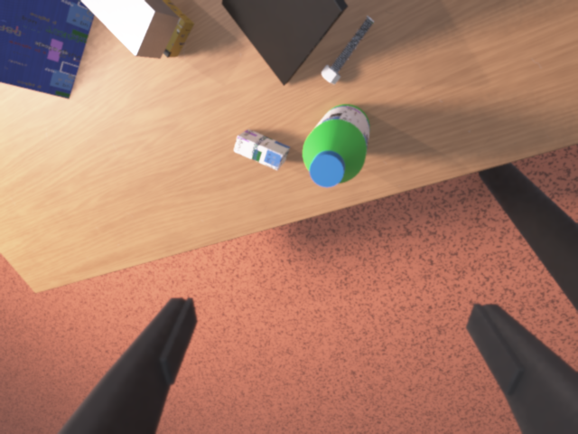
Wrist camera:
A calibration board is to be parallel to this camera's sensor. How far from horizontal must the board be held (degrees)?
32

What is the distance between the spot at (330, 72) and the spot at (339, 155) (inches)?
5.8

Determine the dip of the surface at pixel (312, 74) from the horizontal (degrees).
0

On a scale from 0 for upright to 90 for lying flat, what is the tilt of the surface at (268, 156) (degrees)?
90

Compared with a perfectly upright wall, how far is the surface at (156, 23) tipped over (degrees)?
9

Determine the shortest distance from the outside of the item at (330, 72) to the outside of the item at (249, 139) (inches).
4.0

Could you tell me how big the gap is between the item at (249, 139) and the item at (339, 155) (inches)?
1.9

